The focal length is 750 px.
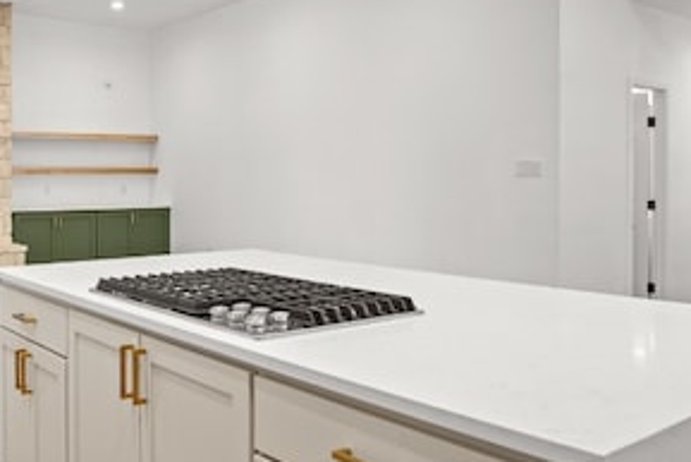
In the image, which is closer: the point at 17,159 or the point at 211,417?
the point at 211,417

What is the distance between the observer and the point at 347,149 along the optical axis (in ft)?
23.0

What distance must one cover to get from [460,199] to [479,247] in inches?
15.8

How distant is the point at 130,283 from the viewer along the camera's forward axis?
2.18m

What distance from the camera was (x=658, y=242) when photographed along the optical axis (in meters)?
6.95

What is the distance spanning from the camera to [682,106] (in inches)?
275

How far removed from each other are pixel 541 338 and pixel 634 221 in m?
5.78

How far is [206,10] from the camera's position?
8.70 m

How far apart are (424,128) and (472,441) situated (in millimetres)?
5309

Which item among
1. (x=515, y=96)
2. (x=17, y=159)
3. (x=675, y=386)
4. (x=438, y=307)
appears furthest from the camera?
(x=17, y=159)

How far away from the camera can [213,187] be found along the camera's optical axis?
28.9 feet

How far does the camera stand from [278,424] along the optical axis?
1.48m

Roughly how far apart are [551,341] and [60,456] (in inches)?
60.8

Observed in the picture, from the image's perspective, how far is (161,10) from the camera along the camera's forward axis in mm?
8705

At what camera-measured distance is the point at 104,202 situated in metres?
9.60

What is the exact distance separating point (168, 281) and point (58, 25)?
7.91 metres

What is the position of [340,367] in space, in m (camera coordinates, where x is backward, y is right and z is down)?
(-1.35, -0.01, 0.24)

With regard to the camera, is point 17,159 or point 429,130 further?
point 17,159

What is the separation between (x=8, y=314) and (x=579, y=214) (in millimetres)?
4136

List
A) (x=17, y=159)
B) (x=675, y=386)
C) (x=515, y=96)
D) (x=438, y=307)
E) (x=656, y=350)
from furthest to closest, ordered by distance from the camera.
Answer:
(x=17, y=159) → (x=515, y=96) → (x=438, y=307) → (x=656, y=350) → (x=675, y=386)

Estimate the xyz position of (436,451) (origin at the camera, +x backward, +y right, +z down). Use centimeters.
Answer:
(-117, 13, 32)

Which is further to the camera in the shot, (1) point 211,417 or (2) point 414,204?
(2) point 414,204

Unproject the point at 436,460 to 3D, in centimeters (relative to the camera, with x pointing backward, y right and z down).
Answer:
(-117, 13, 34)
